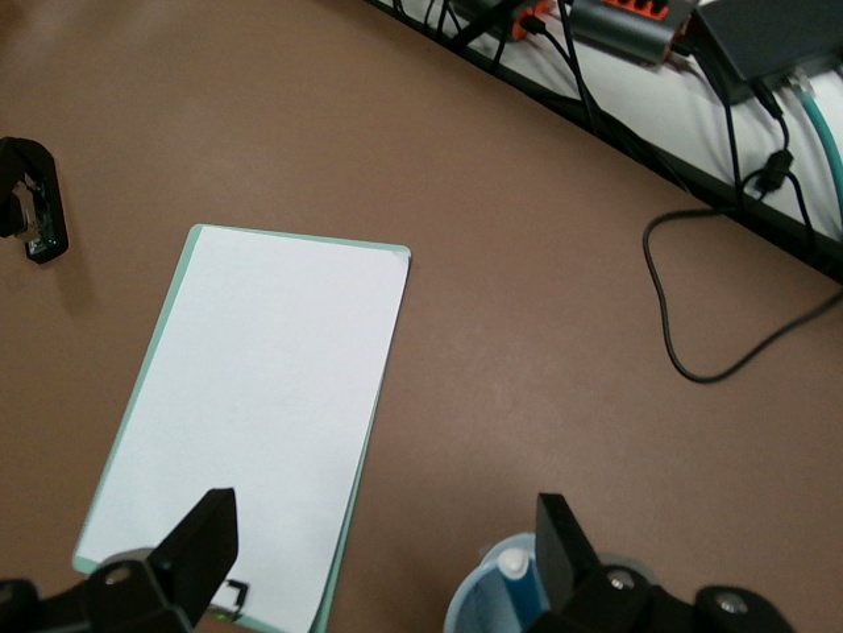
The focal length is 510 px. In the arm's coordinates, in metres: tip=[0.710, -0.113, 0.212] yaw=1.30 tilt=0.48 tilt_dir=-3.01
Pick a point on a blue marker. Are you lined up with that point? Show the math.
Blue marker: pixel (514, 561)
Where the gripper would land: (468, 496)
Gap right in the picture: about 0.034 m
Gap up in the picture: about -0.029 m
Picture right, in the arm's axes = (cos(yaw), sin(yaw)) = (cos(1.30), sin(1.30)) = (0.267, 0.964)
Picture up, in the arm's axes = (-sin(yaw), cos(yaw)) = (-0.964, 0.267)
Move = gap right * picture right + gap up * picture up = 0.034 * (0.267, 0.964) + (-0.029) * (-0.964, 0.267) = (0.037, 0.025) m
Goal = tip + move = (0.710, -0.113) + (0.037, 0.025) = (0.747, -0.088) m
Distance to move = sqrt(0.037^2 + 0.025^2) = 0.045 m
Lined up (within 0.02 m)? 0.045 >= 0.02, so no
